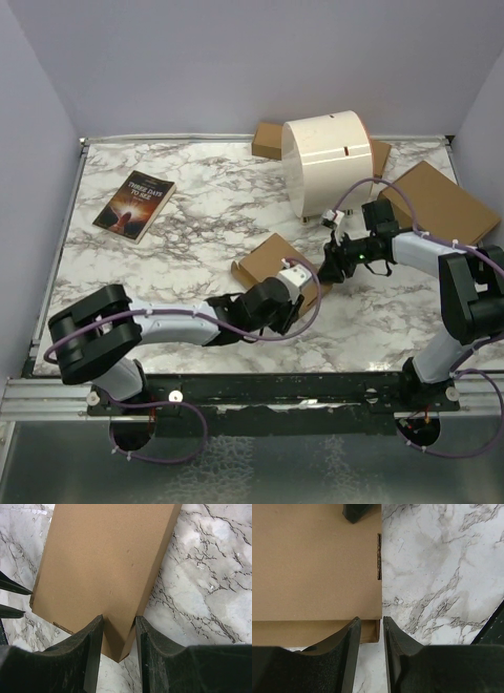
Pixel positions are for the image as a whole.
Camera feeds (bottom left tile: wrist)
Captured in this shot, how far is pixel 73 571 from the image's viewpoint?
0.17 meters

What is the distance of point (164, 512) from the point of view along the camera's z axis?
131 millimetres

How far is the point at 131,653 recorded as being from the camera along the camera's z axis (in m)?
0.17

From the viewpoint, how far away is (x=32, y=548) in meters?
0.24

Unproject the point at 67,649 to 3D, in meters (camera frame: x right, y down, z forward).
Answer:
(-0.027, 0.023, 0.070)

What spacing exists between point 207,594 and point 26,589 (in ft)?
0.64

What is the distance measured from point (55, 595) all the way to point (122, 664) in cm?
11.1

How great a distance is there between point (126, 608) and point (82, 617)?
0.05m

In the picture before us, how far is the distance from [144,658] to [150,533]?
0.10 m

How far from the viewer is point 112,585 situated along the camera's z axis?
14.9 centimetres

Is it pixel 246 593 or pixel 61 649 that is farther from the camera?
pixel 246 593

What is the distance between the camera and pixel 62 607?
0.17m

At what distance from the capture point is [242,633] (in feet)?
0.44

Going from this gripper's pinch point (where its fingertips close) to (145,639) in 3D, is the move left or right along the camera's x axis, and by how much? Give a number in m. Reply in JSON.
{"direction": "right", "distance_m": 0.018}

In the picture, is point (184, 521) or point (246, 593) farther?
point (184, 521)

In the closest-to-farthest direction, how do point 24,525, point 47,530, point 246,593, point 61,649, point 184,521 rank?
1. point 61,649
2. point 246,593
3. point 184,521
4. point 47,530
5. point 24,525

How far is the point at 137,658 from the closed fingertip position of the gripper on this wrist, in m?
0.06

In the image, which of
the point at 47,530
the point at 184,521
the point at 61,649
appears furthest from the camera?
the point at 47,530

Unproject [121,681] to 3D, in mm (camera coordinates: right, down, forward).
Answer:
(-7, 96, 180)

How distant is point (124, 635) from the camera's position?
0.14 meters

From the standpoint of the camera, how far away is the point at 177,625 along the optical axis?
0.512 feet

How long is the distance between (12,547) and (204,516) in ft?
0.96

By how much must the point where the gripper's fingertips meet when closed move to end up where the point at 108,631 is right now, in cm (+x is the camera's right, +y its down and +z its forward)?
(-1.1, 1.3, 0.1)

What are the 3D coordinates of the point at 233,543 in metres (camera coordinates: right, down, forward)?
(0.096, -0.050, 0.137)

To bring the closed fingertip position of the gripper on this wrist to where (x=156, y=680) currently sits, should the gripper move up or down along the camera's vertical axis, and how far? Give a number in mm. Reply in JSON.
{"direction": "down", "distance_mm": 16}

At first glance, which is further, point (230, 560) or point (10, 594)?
point (10, 594)
